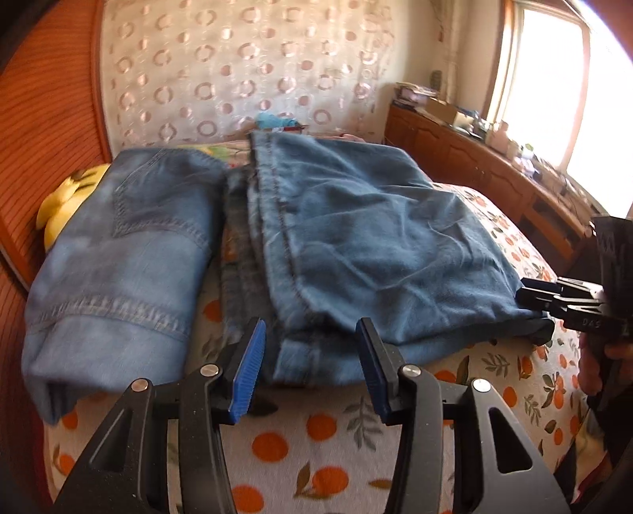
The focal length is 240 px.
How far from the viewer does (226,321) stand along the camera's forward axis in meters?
0.158

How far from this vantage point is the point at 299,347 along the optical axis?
4.78 inches

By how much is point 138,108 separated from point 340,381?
2.066 meters

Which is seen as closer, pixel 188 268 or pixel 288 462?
pixel 288 462

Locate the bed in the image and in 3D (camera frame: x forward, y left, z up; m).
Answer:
(316, 442), at (0.118, -0.004, -0.106)

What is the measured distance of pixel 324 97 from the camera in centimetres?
160.9

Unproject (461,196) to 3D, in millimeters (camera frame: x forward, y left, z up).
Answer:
(358, -265, 121)

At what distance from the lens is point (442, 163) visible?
1450 millimetres

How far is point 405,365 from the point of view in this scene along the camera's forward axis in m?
0.076

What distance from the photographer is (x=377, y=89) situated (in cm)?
161.8

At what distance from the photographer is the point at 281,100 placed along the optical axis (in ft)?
5.116

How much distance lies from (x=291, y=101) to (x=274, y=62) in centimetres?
35.9

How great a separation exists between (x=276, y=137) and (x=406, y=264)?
181 millimetres

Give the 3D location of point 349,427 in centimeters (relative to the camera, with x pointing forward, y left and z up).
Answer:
(12.6, -2.4, -10.1)

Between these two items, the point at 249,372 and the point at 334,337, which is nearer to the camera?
the point at 249,372

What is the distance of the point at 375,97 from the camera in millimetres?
1674

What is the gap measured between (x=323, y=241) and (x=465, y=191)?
0.367 metres

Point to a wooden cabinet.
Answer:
[482, 166]
